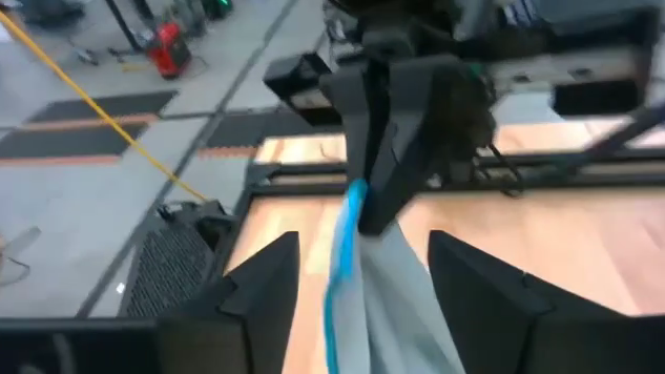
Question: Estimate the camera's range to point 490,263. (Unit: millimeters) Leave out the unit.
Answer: 81

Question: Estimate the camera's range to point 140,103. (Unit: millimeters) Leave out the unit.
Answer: 3006

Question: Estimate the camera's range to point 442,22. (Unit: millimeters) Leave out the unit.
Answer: 158

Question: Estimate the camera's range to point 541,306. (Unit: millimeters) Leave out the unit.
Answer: 60

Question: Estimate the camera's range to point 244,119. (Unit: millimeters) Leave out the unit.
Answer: 2530

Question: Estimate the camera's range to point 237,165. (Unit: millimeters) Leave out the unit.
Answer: 2139

